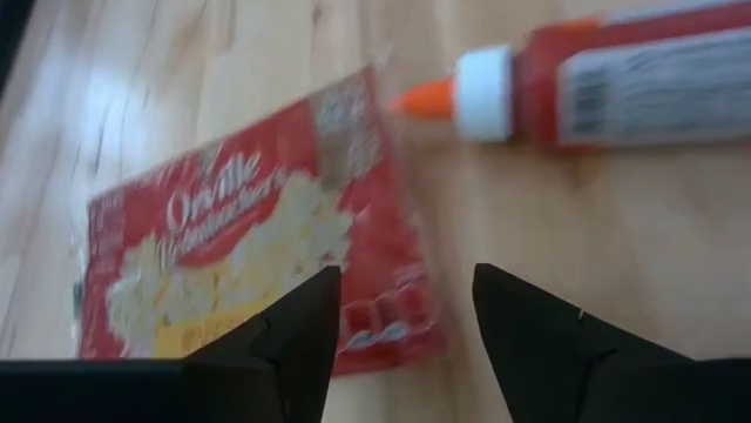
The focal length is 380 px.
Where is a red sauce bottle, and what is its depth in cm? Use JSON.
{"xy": [637, 82], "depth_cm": 8.9}
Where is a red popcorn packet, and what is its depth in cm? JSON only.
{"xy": [275, 205], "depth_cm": 13.2}
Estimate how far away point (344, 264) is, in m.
0.117
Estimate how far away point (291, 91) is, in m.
0.169
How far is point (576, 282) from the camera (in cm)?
10.3
